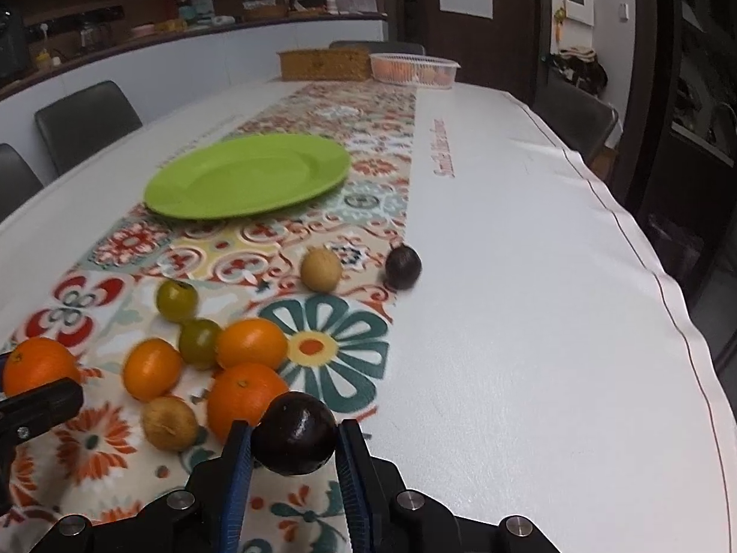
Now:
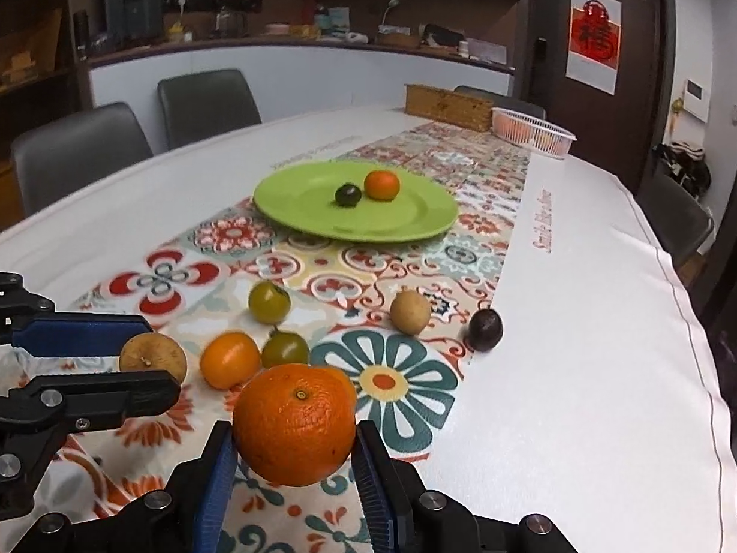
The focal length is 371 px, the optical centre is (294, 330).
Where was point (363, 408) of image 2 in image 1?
[296, 379]
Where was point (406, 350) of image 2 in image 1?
[327, 309]
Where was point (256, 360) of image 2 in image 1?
[177, 359]
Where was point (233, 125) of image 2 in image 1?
[115, 136]
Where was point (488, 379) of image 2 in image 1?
[418, 314]
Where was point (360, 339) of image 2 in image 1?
[276, 311]
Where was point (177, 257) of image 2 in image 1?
[81, 282]
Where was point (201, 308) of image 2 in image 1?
[114, 326]
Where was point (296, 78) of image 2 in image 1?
[170, 74]
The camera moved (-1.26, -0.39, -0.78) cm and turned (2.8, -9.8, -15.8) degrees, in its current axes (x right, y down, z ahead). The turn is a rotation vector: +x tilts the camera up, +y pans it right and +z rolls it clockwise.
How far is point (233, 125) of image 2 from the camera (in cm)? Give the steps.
Match in image 1: (115, 136)
Lens distortion: too large to triangulate
Depth by eye ≈ 114.0 cm
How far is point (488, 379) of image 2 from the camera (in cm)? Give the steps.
Match in image 1: (418, 314)
Lens distortion: too large to triangulate
Depth by eye ≈ 21.3 cm
